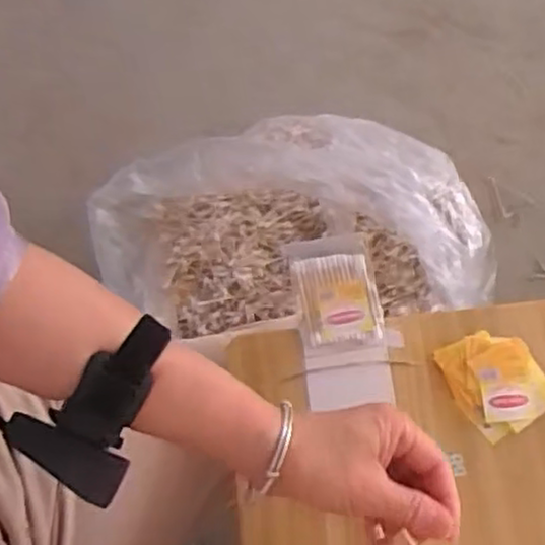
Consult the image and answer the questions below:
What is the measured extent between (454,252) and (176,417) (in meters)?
0.59

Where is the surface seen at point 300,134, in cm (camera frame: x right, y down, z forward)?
(4.1, -20.1, 104.9)

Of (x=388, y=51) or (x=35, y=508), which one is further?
(x=388, y=51)

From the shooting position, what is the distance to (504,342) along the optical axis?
0.52 metres

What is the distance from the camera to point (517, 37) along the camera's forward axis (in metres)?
1.20

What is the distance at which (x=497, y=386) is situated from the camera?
51.1 centimetres

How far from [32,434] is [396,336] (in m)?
0.26

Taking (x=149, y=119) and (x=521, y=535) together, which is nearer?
(x=521, y=535)

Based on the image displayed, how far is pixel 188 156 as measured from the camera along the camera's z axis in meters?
0.98

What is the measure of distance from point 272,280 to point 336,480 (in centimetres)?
55.7

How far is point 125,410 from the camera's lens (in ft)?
1.27

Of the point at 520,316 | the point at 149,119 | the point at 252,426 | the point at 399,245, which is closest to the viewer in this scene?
the point at 252,426

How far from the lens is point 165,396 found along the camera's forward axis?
387 mm

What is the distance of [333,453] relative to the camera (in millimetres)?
393

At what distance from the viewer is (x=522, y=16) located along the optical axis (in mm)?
1218

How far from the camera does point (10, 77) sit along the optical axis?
1482 millimetres

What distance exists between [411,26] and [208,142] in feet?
1.64

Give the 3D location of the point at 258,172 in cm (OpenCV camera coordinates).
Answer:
(-1.9, -13.2, 95.2)

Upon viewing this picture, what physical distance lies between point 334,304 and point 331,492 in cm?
18.0

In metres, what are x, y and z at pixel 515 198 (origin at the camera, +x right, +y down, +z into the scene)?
(0.371, -0.113, 1.097)

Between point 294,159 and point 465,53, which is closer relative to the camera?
point 294,159

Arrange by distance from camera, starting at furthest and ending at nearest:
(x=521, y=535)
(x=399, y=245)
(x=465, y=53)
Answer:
(x=465, y=53) > (x=399, y=245) > (x=521, y=535)

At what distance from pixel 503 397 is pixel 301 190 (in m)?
0.49
